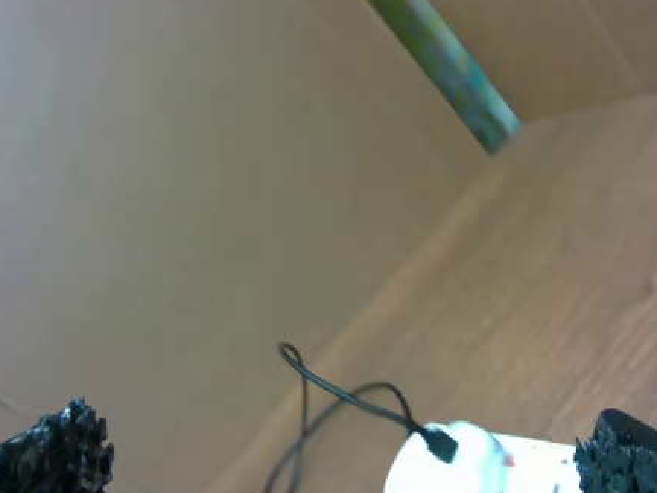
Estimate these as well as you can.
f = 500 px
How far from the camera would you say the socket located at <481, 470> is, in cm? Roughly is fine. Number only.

28

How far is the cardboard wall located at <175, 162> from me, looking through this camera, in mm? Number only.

618

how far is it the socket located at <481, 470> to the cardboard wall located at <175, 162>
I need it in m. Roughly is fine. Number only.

0.49

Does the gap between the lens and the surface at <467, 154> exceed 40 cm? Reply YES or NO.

YES

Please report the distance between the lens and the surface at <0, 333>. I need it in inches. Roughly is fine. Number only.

23

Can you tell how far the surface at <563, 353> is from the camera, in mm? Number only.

369

